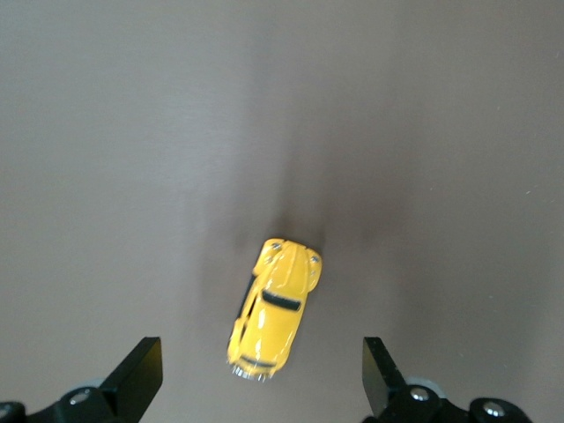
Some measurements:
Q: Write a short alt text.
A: Yellow toy car on a grey surface between two black gripper fingers.
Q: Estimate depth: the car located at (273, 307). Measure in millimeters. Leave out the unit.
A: 237
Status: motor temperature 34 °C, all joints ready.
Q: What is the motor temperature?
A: 34 °C
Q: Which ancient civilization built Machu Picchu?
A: The Inca
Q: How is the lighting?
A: The lighting is soft and somewhat dim, with faint shadows on the surface.
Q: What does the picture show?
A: A yellow toy car sits on a plain grey surface, with two black gripper fingers at the bottom edge of the view.
